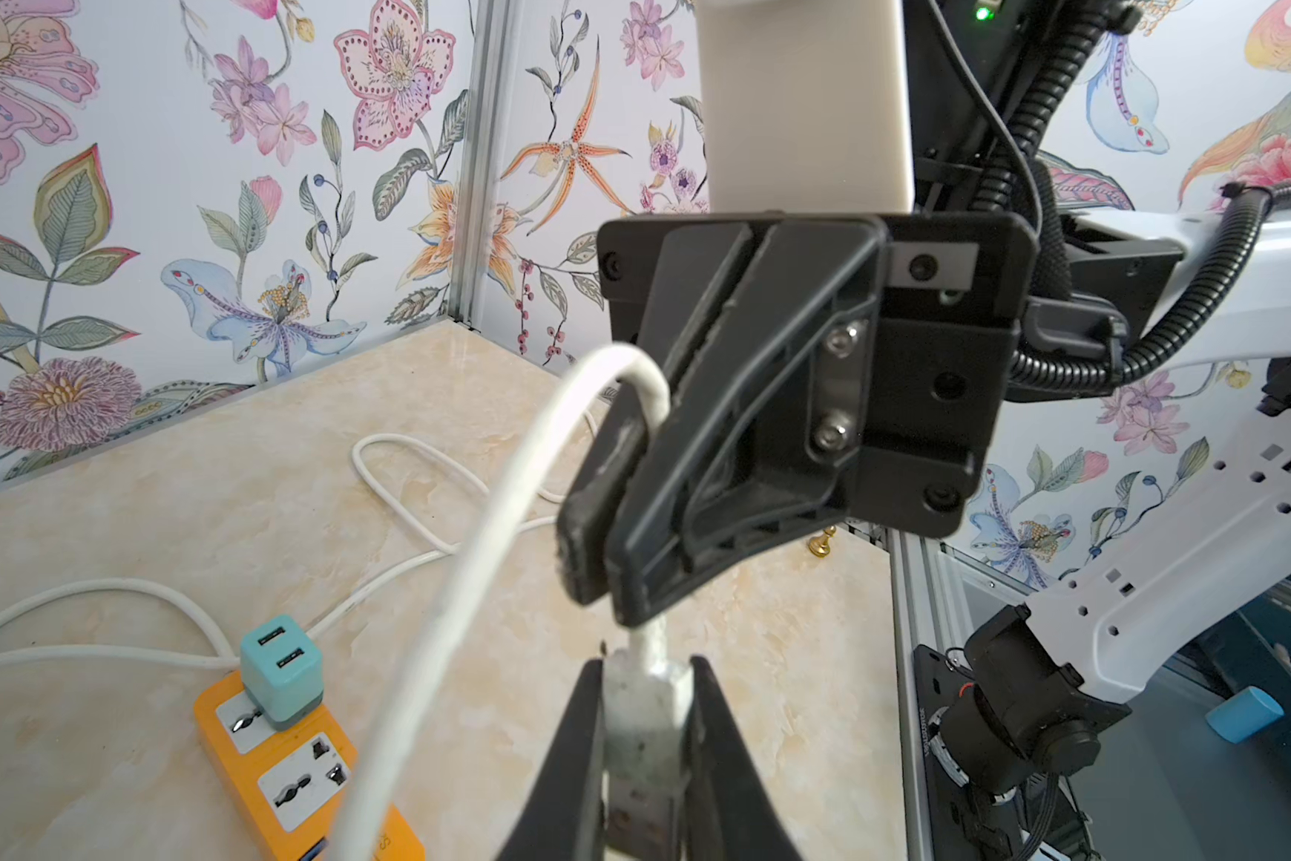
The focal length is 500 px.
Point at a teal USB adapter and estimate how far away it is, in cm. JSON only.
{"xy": [282, 669], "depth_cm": 27.5}
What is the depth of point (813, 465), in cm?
10.5
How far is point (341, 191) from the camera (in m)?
0.57
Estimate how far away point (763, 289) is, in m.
0.09
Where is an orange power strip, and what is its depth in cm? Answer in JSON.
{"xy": [288, 787], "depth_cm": 27.0}
